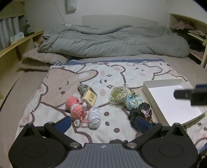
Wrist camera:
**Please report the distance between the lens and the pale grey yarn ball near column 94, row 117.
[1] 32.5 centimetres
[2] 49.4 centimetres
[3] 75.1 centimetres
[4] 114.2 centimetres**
[1]

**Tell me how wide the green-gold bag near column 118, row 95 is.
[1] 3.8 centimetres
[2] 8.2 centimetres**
[2]

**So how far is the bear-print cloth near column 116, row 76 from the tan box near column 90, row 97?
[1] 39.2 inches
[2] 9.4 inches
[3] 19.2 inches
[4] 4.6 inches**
[2]

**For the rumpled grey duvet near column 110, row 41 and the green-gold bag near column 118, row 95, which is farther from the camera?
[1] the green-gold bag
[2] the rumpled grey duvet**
[2]

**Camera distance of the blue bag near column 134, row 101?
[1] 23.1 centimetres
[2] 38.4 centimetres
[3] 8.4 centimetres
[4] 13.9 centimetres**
[2]

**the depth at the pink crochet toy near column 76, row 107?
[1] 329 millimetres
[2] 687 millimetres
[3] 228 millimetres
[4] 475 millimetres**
[1]

